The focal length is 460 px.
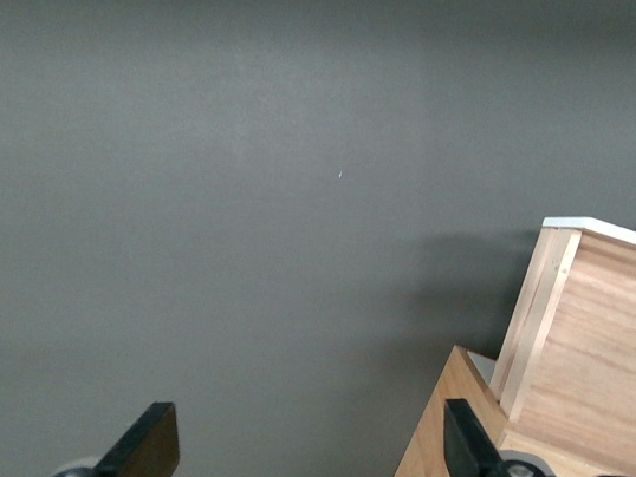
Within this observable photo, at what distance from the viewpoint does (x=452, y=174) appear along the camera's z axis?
0.534 meters

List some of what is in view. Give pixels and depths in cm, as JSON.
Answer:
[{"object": "box", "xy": [433, 464], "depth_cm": 48.1}, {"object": "drawer", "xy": [622, 359], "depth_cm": 42.8}]

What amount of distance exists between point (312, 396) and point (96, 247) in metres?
0.334

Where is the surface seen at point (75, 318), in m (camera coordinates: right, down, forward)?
(-0.316, 0.104, 0.606)

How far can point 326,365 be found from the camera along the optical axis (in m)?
0.582

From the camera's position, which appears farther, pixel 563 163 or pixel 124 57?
pixel 124 57

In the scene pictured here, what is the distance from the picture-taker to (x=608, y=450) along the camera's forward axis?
0.440 metres

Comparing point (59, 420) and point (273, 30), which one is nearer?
point (273, 30)

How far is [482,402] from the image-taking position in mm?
422

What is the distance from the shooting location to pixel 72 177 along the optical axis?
0.580m

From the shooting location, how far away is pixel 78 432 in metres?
0.629

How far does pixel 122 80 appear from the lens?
0.558 m

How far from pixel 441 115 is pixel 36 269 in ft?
1.775

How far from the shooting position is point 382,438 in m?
0.588

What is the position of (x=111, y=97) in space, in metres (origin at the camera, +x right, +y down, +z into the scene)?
(-0.244, -0.167, 0.561)

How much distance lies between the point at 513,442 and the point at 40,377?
594mm

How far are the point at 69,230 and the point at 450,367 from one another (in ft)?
1.657

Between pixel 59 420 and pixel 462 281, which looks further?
pixel 59 420
